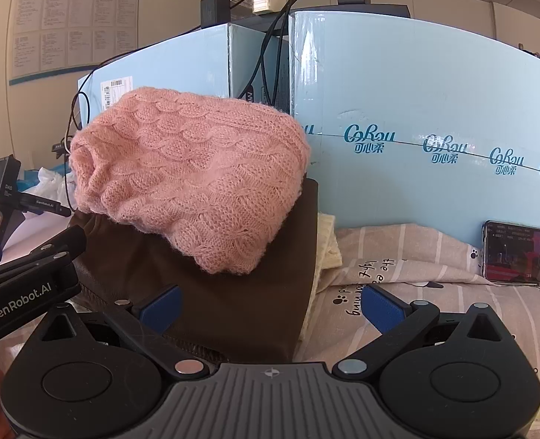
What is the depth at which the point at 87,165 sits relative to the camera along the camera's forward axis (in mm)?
194

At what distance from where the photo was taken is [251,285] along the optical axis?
0.622 feet

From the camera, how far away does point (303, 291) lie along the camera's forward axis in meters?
0.203

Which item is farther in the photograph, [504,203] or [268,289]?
[504,203]

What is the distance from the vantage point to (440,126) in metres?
0.242

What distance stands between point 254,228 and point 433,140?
0.709ft

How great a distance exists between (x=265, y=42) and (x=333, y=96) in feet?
0.434

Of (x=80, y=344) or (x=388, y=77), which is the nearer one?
(x=80, y=344)

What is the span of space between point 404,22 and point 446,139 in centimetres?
13.4

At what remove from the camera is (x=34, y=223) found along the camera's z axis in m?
0.419

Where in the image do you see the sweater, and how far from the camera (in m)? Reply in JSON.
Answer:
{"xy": [190, 173], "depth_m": 0.216}

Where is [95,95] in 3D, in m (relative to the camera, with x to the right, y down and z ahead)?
(-0.372, -0.264, 0.461)

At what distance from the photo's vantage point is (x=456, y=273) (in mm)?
242

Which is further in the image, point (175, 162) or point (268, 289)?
point (175, 162)

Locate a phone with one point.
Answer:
(522,252)

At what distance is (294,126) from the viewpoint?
0.213m

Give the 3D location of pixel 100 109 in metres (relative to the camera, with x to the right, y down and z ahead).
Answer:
(-0.354, -0.230, 0.469)

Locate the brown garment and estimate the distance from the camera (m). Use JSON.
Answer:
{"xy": [223, 299], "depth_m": 0.182}

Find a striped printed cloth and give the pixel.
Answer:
(446,306)

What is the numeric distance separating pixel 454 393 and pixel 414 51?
0.295m

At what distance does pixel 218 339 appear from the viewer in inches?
6.64
